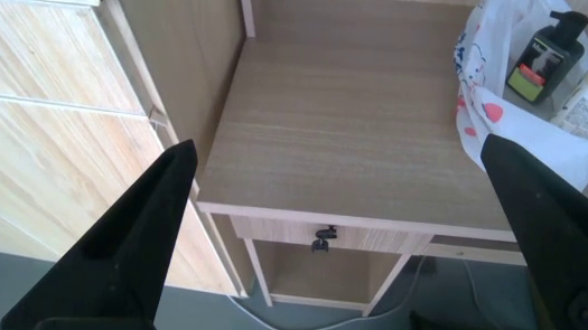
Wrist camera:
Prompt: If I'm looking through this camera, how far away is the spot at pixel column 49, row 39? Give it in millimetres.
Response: 325

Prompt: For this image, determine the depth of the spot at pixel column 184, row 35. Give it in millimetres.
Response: 428

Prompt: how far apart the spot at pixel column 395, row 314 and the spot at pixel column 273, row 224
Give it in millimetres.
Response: 694

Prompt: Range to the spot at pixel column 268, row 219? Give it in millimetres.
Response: 506

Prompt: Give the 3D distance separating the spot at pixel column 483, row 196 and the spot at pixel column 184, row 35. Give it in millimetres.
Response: 410

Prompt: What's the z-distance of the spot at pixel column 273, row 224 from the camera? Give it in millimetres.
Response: 519

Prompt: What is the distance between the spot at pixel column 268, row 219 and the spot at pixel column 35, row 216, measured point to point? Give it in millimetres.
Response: 509

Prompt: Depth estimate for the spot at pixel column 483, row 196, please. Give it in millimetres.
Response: 463

